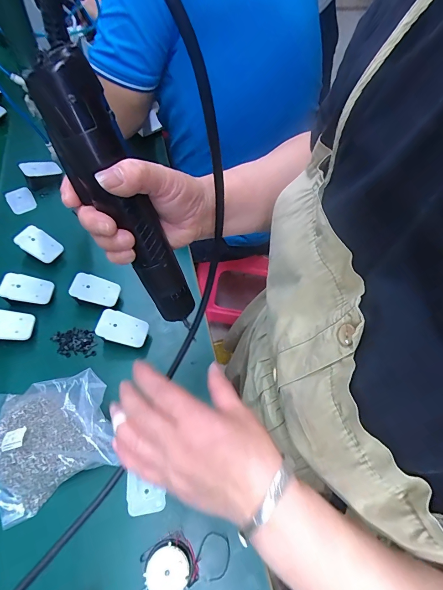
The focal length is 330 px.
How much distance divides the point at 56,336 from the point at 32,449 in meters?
0.184

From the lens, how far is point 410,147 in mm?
178

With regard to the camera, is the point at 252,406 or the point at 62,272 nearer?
the point at 252,406

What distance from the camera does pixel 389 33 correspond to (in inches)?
7.27

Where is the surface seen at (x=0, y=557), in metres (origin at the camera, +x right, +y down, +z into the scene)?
(-0.262, 0.312, 0.385)

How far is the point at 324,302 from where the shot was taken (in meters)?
0.233

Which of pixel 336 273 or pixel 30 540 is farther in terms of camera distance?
pixel 30 540

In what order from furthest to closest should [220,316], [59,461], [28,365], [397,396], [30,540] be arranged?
1. [220,316]
2. [28,365]
3. [30,540]
4. [59,461]
5. [397,396]

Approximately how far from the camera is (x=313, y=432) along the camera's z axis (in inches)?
8.49

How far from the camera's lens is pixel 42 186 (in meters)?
0.667

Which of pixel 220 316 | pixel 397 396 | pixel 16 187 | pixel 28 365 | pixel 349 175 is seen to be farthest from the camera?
pixel 220 316

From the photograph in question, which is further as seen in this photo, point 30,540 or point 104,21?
point 104,21

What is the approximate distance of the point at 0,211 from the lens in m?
0.638

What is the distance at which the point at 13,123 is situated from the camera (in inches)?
32.40

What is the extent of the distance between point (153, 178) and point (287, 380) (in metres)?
0.175

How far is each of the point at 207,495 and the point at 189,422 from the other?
49 mm

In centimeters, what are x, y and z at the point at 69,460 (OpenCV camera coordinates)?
(-16.9, 18.5, 36.4)

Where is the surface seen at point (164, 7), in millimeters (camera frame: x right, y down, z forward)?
(-77, -395, 461)

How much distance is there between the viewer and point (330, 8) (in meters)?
0.960

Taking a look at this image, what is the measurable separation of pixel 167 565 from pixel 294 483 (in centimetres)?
21.8

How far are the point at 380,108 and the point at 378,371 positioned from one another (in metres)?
0.157

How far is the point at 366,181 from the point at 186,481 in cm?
22.7

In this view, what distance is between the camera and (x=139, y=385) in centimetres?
25.1
